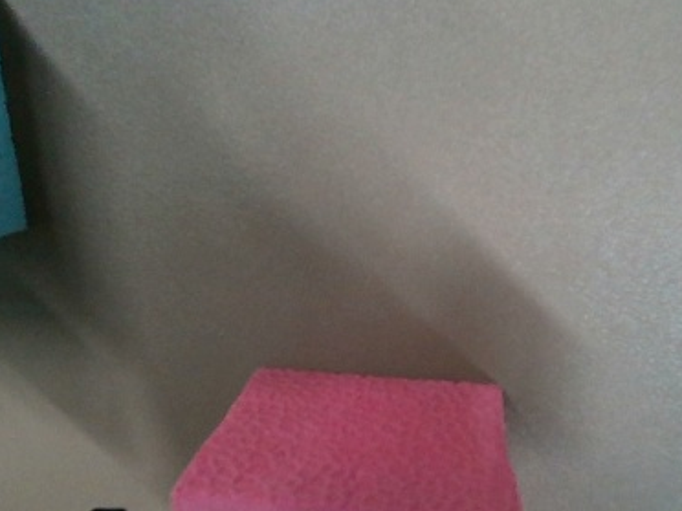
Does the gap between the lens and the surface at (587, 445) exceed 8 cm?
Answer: yes
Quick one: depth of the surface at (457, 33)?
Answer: 15.4 cm
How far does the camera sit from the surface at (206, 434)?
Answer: 18.4 cm
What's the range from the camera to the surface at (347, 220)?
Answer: 16.7 cm
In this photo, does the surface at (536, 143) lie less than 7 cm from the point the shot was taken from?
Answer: no
